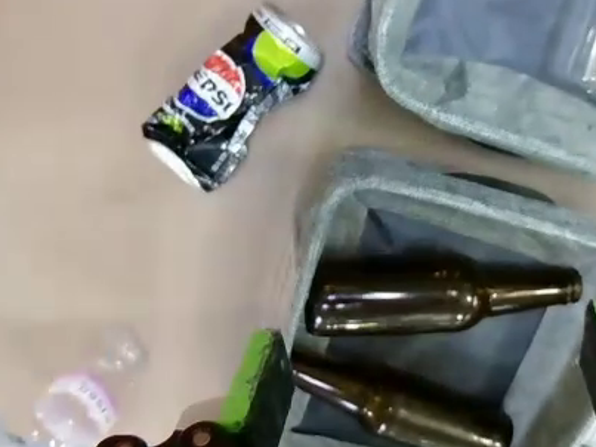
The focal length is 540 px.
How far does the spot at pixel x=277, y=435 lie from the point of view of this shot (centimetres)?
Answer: About 12.5 cm.
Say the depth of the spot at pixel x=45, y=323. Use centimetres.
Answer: About 45.6 cm.
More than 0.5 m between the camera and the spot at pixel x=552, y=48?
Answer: No.
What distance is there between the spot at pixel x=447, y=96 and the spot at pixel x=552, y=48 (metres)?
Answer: About 0.085 m.
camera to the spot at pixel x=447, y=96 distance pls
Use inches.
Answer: About 12.9 in.
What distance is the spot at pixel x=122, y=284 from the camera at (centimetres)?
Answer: About 42.8 cm.
